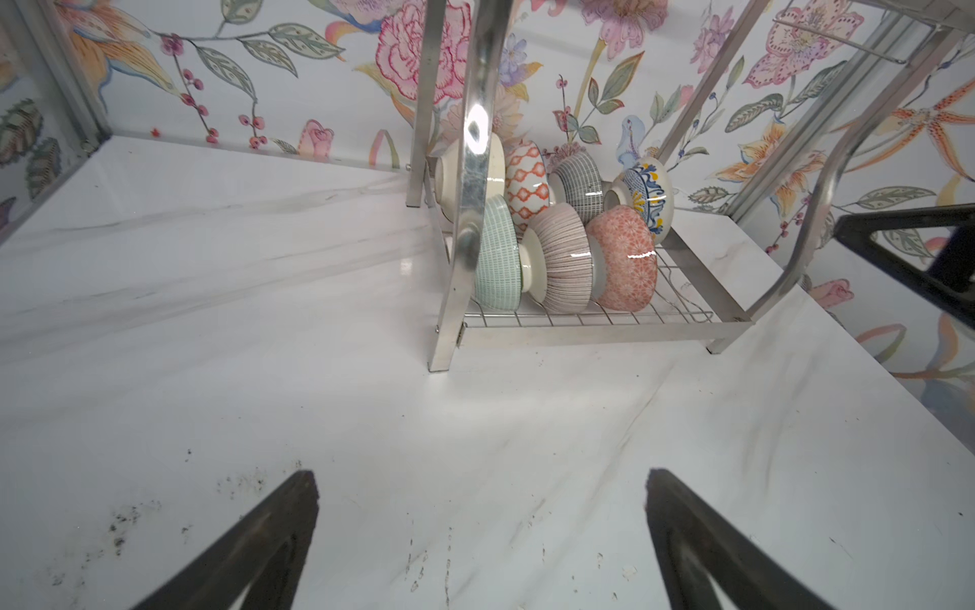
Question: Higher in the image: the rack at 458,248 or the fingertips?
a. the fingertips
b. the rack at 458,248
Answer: b. the rack at 458,248

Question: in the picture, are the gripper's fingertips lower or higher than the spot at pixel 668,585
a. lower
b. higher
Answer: b. higher

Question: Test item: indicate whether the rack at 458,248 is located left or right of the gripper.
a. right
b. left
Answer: b. left

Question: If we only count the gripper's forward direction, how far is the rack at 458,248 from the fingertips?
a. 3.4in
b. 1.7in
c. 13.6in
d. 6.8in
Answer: d. 6.8in

